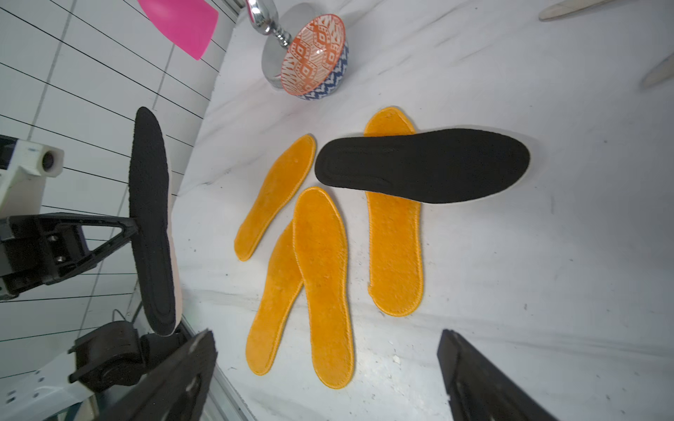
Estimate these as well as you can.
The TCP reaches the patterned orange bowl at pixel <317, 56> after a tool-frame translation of 2 cm to the left, 13 cm up and 39 cm forward.
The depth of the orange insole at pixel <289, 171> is 40 cm.
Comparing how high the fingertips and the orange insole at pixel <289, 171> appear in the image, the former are lower.
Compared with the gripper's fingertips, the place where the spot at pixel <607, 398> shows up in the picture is lower.
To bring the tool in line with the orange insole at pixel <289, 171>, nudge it left.
